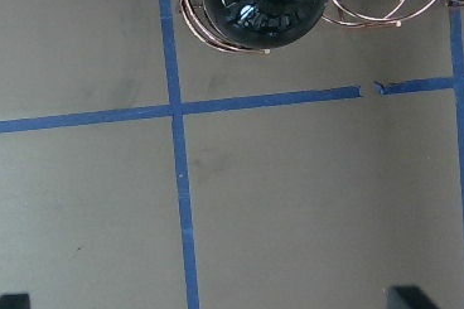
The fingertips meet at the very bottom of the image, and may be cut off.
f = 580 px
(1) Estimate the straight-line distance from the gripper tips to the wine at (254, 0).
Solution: Something like 6.9in.
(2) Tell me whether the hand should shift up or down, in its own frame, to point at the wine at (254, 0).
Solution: Move the gripper up.
